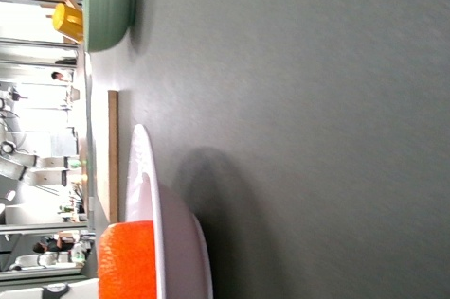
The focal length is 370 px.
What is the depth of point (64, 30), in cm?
88.4
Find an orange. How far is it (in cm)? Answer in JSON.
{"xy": [126, 247], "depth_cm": 20.8}
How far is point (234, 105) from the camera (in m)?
0.183
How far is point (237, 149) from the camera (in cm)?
18.1
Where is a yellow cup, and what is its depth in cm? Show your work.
Position in the image: (67, 20)
Edges: (64, 34), (75, 8)
Size in pixels = √((75 − 64)² + (34 − 8)²) = 28 px
True size ≈ 6.7 cm
Distance from the camera = focal length × true size / size in pixels = 370 × 6.7 / 28 = 88.5 cm
